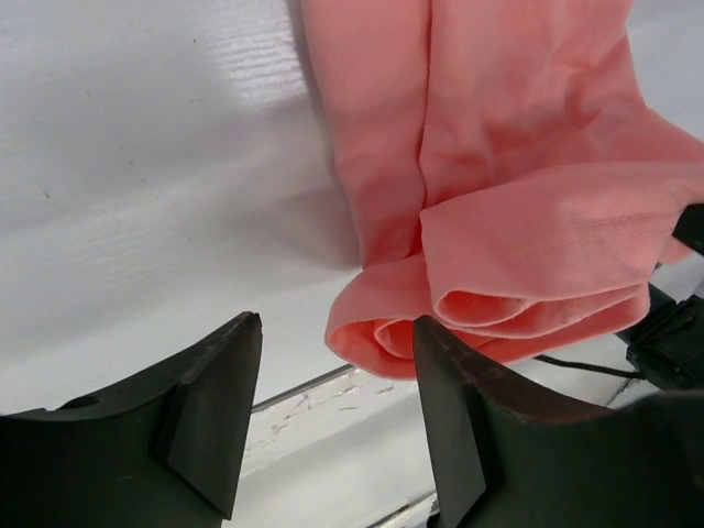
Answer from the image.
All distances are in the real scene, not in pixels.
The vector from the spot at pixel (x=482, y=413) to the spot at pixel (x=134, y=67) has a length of 0.149 m.
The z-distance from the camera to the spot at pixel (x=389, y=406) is 0.411 m.
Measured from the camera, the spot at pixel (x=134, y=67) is 0.142 m away.
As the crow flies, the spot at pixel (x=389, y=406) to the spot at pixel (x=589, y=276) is 0.293 m.
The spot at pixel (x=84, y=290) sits 0.184 m from the camera.
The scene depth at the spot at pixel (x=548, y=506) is 0.055 m.
